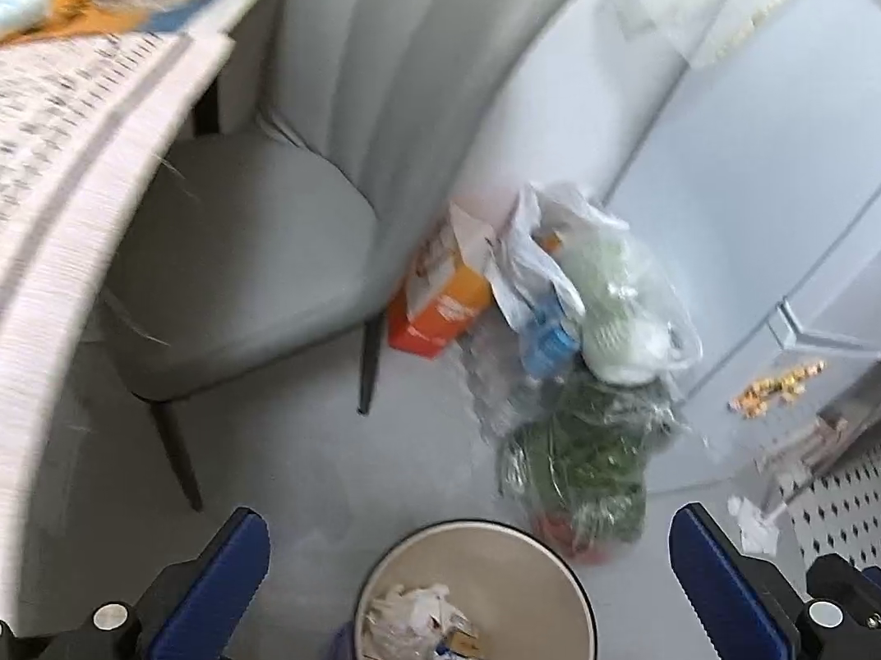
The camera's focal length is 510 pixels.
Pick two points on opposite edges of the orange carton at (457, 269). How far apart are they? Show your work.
True size ≈ 31.9 cm
Edge pixels: (414, 353), (483, 222)
Size in the image = sqrt((483 - 414)^2 + (353 - 222)^2) = 148 px
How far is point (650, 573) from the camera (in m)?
1.02
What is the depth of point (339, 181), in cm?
70.7
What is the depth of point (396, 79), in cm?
59.9
